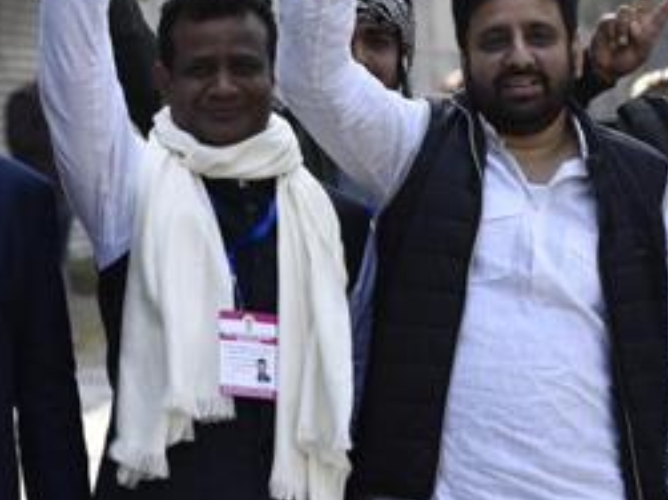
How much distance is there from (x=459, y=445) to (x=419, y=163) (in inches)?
22.5

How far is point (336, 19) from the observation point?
14.9 feet

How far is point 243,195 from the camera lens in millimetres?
4818

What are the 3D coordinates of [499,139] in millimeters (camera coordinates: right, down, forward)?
(336, -225, 4916)

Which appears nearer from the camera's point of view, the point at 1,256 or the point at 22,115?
the point at 1,256

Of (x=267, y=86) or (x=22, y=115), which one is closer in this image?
(x=267, y=86)

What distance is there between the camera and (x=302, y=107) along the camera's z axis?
15.3ft

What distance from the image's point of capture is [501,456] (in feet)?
15.5

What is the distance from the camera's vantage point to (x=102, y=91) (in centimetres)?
462

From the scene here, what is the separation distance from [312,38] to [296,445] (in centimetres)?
78

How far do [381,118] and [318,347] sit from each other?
0.47m

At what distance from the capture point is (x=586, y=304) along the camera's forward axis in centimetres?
477

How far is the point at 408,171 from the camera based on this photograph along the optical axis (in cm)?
485

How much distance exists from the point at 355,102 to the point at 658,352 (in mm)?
793

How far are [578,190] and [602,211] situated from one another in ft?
0.28

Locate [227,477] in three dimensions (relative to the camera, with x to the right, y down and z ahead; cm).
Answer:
(-20, 44, 469)

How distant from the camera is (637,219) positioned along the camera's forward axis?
4.85 meters

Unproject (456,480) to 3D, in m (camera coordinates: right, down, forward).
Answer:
(0.24, 0.45, 4.74)

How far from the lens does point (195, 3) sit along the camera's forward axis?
4854 millimetres

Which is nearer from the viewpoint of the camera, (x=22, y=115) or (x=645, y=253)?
(x=645, y=253)

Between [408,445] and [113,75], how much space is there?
914mm
